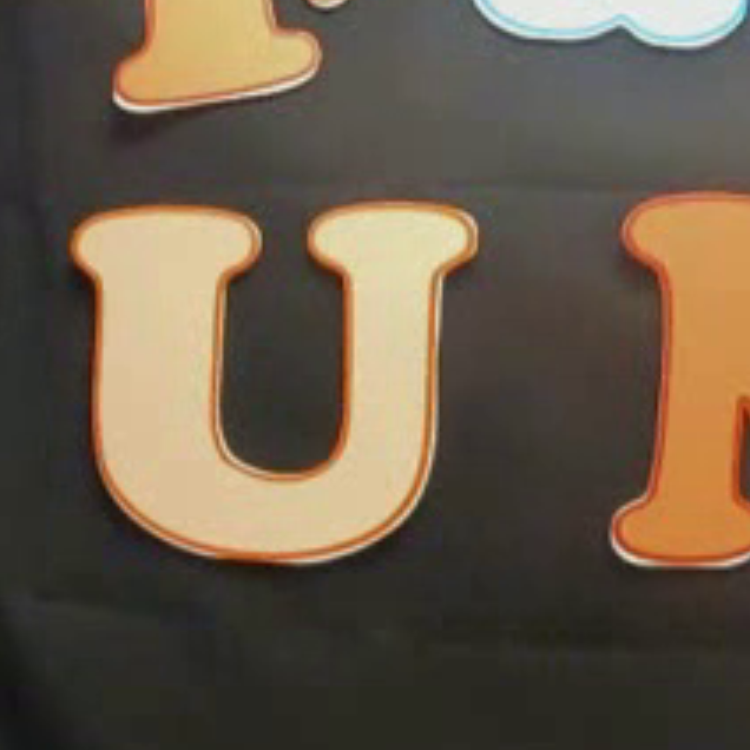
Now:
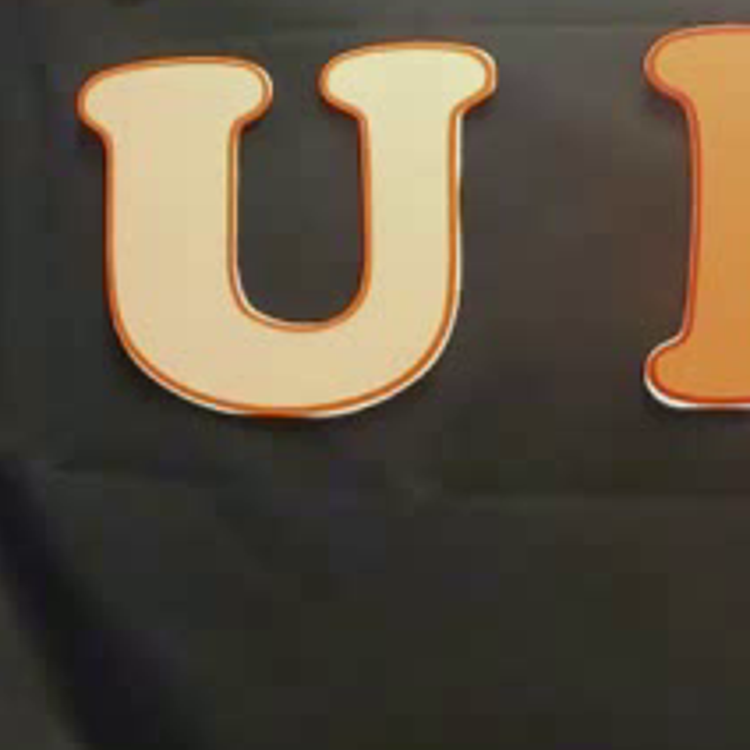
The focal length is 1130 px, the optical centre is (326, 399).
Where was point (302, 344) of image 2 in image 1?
[279, 493]
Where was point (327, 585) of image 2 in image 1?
[292, 720]
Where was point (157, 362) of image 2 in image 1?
[138, 504]
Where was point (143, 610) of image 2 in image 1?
[111, 735]
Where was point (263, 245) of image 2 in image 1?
[245, 396]
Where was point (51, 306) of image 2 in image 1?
[36, 439]
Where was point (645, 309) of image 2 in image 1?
[612, 471]
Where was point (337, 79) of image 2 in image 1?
[325, 236]
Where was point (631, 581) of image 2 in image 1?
[587, 725]
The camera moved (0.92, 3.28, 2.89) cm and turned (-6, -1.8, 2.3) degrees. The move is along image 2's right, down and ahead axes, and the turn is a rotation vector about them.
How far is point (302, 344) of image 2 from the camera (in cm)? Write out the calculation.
In image 1: (279, 493)
Lens distortion: too large to triangulate
Depth ≈ 82.5 cm
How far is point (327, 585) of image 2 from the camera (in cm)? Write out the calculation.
In image 1: (292, 720)
Lens distortion: too large to triangulate
Depth ≈ 83.8 cm
